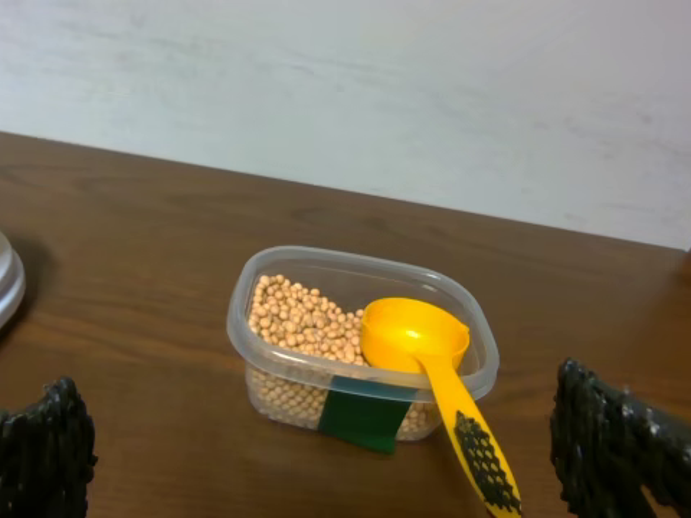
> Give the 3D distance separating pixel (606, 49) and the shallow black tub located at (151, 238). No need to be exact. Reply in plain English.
I can't spot any shallow black tub.
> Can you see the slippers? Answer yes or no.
No
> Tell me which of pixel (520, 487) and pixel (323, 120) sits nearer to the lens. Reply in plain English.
Of pixel (520, 487) and pixel (323, 120), the shallower in depth is pixel (520, 487).
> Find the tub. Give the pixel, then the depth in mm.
(349, 346), 289 mm
